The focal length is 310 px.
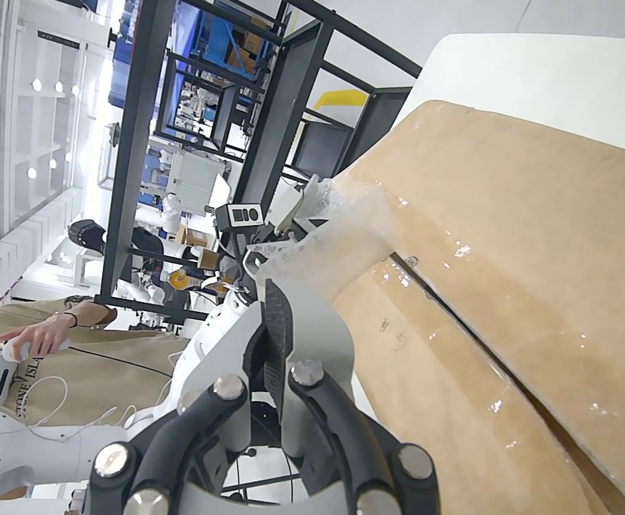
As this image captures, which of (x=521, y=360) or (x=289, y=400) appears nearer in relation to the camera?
(x=289, y=400)

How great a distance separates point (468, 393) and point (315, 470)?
0.17m

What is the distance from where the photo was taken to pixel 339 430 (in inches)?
2.72

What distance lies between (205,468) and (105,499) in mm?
21

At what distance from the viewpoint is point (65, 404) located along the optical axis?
696 millimetres

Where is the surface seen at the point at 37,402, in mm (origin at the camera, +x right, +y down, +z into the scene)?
(-696, 368, 680)

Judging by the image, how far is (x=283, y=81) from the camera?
0.85 metres

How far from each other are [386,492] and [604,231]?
0.608 feet

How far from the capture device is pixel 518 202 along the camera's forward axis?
211mm

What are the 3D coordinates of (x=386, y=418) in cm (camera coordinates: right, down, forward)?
(6.2, 13.8, 26.5)

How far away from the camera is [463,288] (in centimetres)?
22.3

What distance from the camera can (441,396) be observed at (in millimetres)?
224

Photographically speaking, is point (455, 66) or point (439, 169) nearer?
point (439, 169)

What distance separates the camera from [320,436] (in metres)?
0.08

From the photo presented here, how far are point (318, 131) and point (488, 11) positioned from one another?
0.94 metres

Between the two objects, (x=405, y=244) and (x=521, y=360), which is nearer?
(x=521, y=360)

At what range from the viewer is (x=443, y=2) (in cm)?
130.0

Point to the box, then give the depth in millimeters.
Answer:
(520, 268), 199 millimeters
